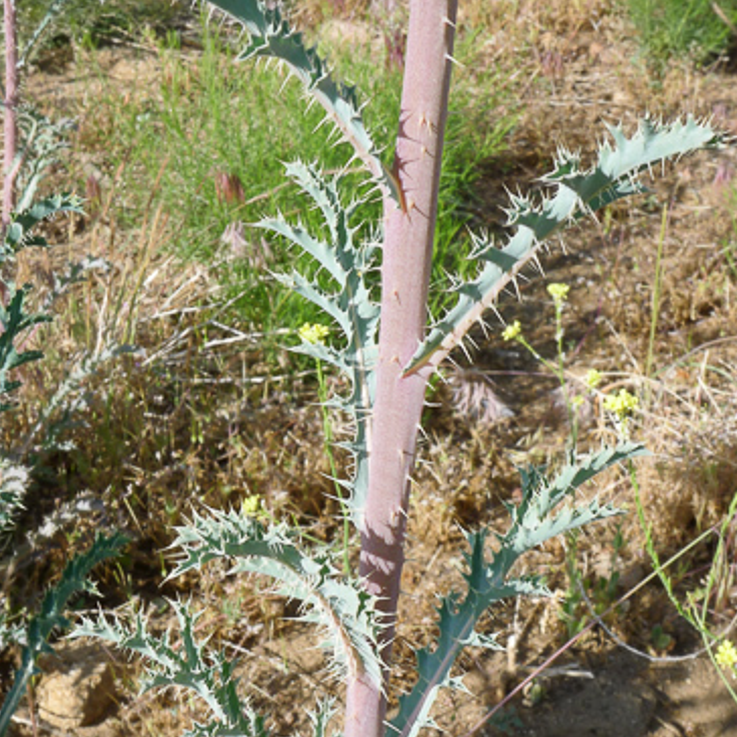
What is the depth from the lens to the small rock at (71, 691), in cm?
243.8
